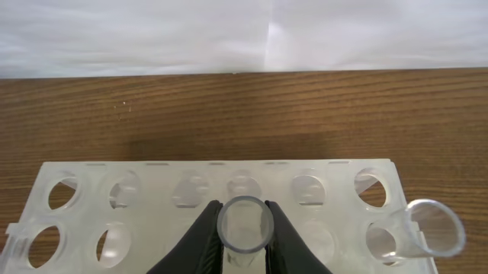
the test tube near [245, 220] camera range: 8.0 centimetres
the test tube near [245, 220] grasp width: 1.7 centimetres
